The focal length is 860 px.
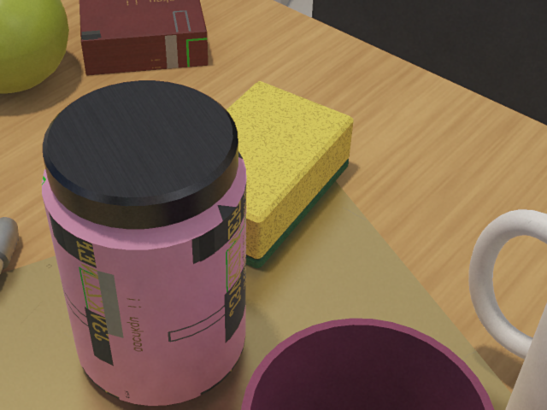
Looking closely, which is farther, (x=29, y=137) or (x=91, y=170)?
(x=29, y=137)

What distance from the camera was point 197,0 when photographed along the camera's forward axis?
556 mm

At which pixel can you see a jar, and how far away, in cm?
(149, 237), 29.4 cm

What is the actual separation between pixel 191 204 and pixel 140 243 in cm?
2.2

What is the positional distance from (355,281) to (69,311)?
0.143 meters

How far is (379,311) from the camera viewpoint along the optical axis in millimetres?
408

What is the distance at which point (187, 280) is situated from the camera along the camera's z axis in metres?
0.311

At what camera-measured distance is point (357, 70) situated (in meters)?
0.550

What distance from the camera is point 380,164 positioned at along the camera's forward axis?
485 mm

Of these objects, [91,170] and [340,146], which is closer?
[91,170]

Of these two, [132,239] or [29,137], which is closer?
[132,239]

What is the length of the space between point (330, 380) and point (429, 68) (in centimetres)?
64.6

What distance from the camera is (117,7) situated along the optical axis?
54.8cm

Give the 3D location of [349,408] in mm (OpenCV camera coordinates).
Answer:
(30, 81, 341)

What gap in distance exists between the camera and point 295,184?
16.58 inches

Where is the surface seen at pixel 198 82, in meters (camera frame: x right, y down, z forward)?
(-0.047, -0.077, 0.537)

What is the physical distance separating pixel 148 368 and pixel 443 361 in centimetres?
11.8

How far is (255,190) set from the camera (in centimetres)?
41.5
